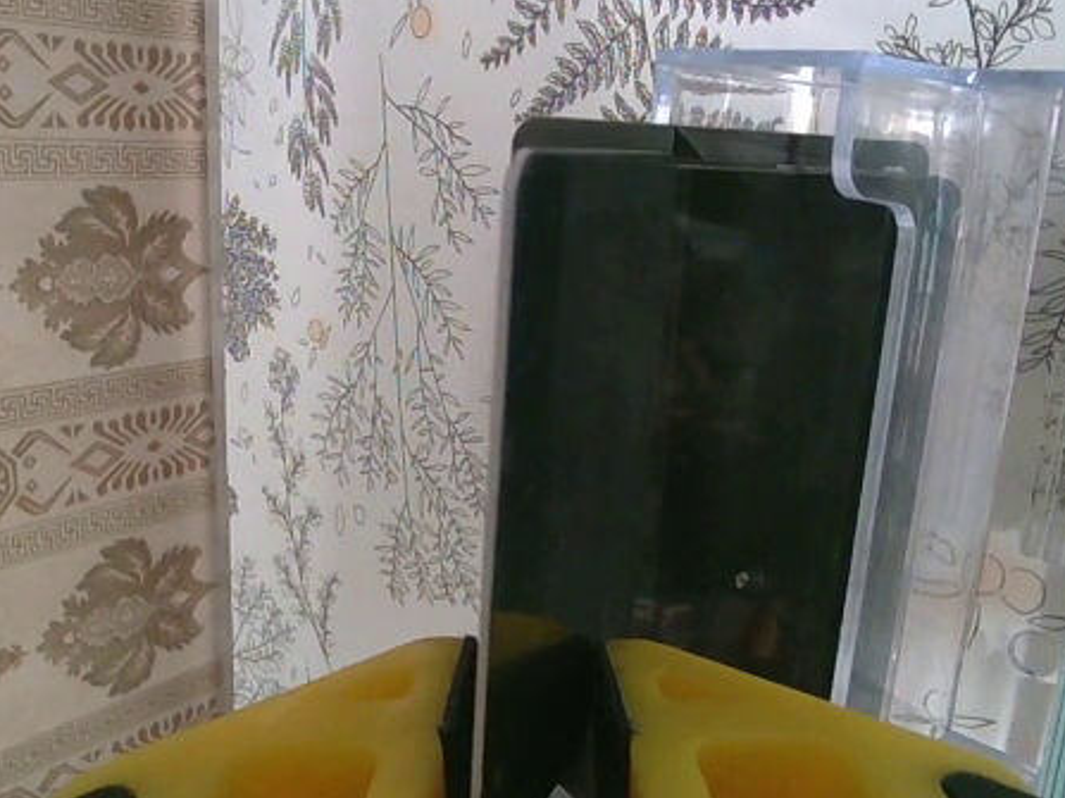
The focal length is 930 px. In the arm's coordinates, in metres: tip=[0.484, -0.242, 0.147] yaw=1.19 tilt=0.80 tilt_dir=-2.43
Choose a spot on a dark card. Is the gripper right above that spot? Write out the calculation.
Dark card: at (689, 415)
Spot straight below the gripper: (696, 593)
Offset right in the picture ≈ 0.001 m
Offset up in the picture ≈ 0.024 m
Picture right, in the arm's axes = (cos(yaw), sin(yaw)) = (cos(1.19), sin(1.19)) = (0.372, 0.928)
Picture up, in the arm's axes = (-sin(yaw), cos(yaw)) = (-0.928, 0.372)
Move = offset right · picture right + offset up · picture up = 0.001 · (0.372, 0.928) + 0.024 · (-0.928, 0.372) = (-0.022, 0.010) m
Goal = tip + move = (0.484, -0.242) + (-0.022, 0.010) = (0.462, -0.232) m
Distance to move = √((-0.022)² + 0.010²) = 0.024 m
Lined up (within 0.02 m)? 0.024 ≥ 0.02, so no
